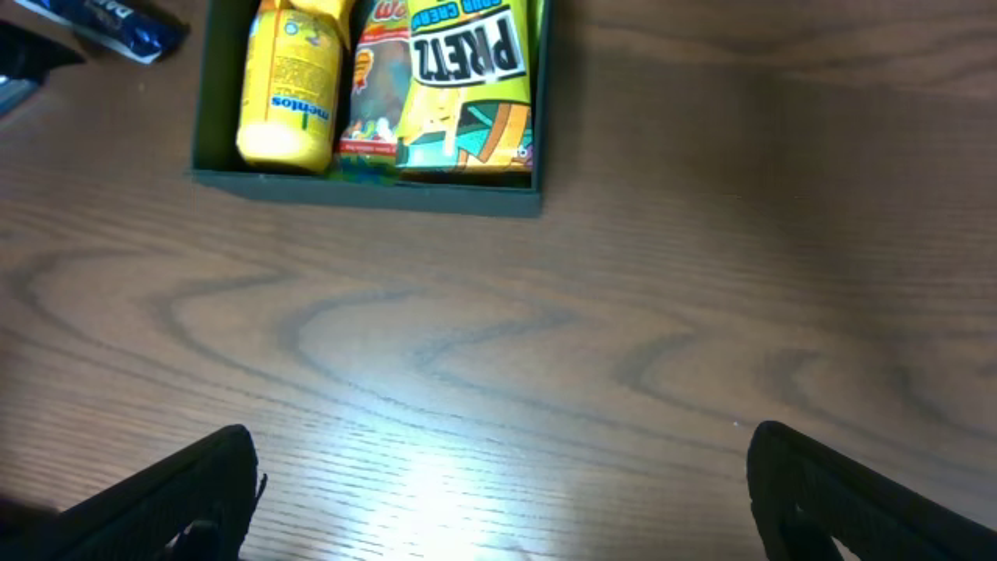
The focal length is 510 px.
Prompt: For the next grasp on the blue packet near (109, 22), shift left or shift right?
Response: left

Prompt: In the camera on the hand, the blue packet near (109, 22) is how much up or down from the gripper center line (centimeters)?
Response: up by 8.8 centimetres

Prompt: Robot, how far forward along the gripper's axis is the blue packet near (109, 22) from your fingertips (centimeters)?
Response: 31.6 centimetres

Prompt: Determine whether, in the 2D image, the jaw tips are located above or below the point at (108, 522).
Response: above

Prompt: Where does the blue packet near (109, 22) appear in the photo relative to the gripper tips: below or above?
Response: above

